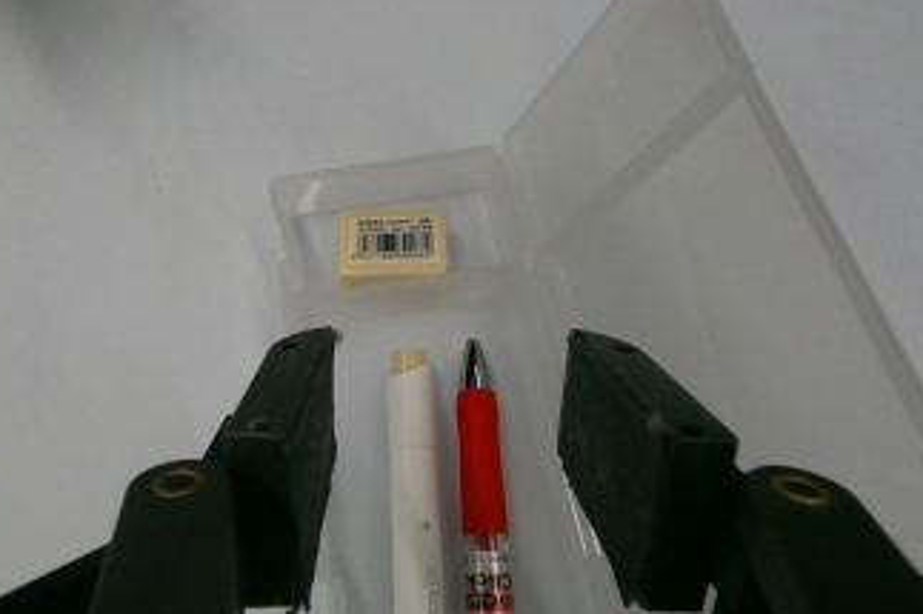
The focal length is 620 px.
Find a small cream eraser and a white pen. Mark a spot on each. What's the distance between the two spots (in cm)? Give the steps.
Small cream eraser: pixel (395, 238), depth ~ 18.7 cm
White pen: pixel (421, 589), depth ~ 15.4 cm
Gap in the image plane ~ 9.3 cm
Depth gap = 18.7 - 15.4 = 3.3 cm
Total distance = sqrt(gap in the image plane**2 + depth gap**2) = sqrt(9.3**2 + 3.3**2) = 9.9 cm
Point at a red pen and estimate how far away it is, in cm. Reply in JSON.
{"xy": [484, 492], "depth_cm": 16.1}
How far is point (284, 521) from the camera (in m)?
0.074
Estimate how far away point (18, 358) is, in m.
0.192
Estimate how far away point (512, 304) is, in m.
0.193
